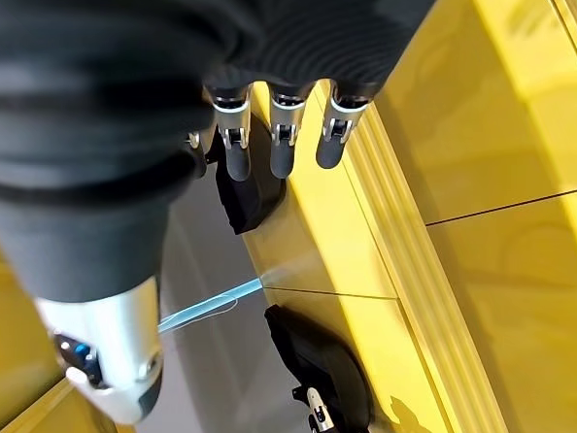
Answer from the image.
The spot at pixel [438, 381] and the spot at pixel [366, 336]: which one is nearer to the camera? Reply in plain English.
It looks like the spot at pixel [438, 381] is nearer.

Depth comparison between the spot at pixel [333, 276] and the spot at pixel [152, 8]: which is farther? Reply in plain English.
It would be the spot at pixel [333, 276].

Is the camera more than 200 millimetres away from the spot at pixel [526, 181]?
Yes.

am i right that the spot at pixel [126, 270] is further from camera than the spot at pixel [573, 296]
No.

